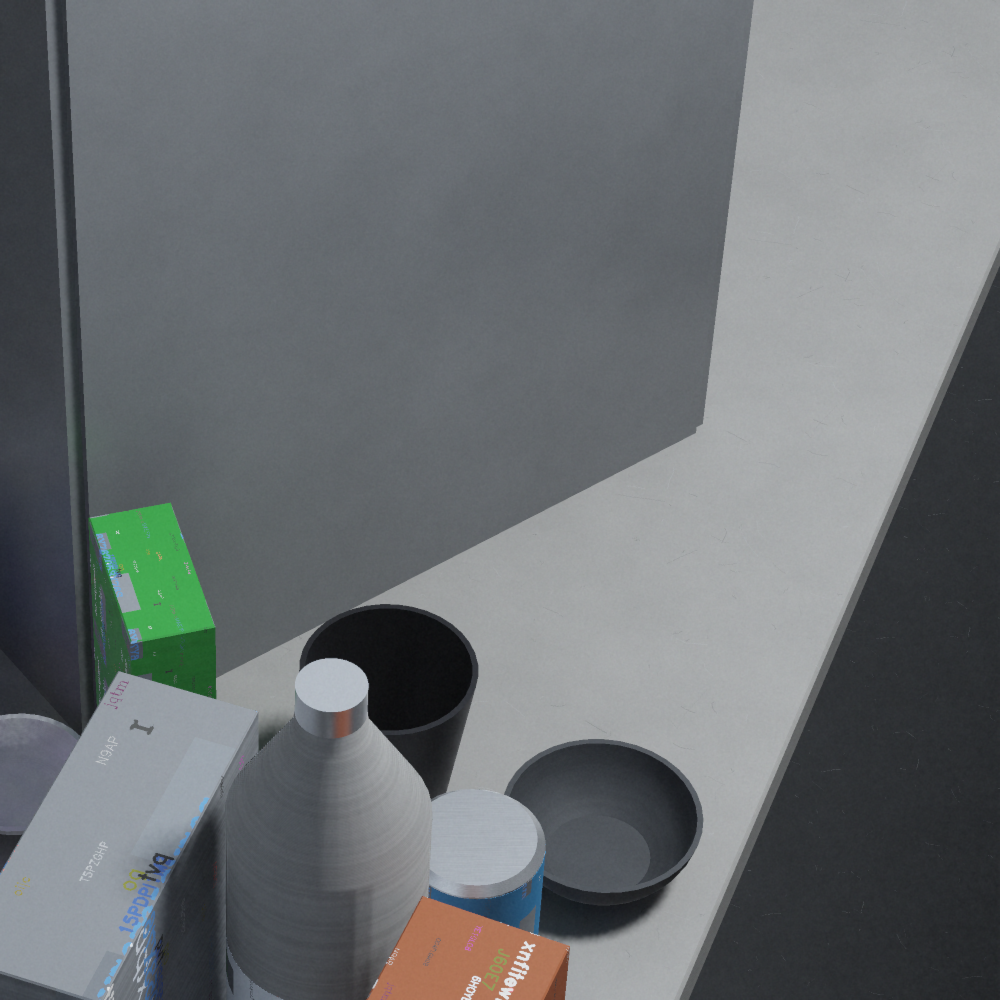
The bowl @ 609,819 or the bottle @ 322,849, which one's closer? The bottle is closest.
the depth at the point at 455,542? Roughly is fine. That's 1.9 m.
Estimate depth: the point at 833,384. Roughly is fine. About 2.1 m.
Which has the larger depth value, the point at 510,489 or the point at 118,354? The point at 510,489, by depth.
Could you check if the point at 511,780 is closer to the camera than 3 m? yes
What's the depth to the point at 752,111? Roughly is fine. I'd estimate 2.2 m.
What's the depth to the point at 401,742? Roughly is fine. I'd estimate 1.7 m.
